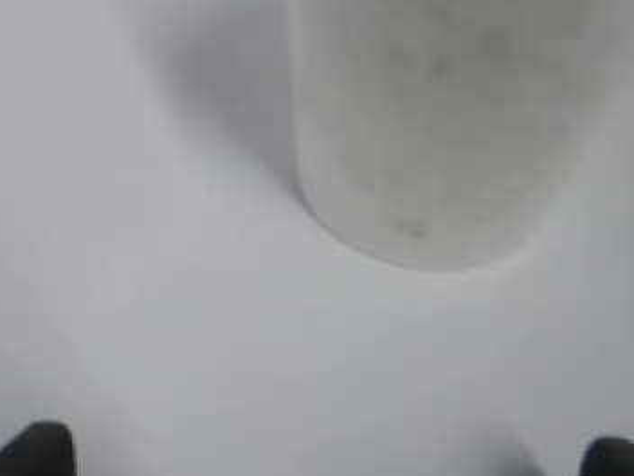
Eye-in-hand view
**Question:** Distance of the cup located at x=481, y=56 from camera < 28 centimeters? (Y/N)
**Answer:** Y

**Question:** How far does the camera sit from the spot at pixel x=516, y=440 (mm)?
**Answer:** Somewhere near 134 millimeters.

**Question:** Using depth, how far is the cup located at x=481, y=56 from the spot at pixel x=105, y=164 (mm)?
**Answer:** Looks like 81 millimeters.

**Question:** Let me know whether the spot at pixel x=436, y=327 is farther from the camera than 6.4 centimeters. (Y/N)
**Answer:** Y

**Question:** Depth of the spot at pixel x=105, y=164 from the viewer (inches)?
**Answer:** About 6.6 inches from the camera.

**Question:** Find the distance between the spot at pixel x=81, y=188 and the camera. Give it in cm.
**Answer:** Its depth is about 16.3 centimeters.

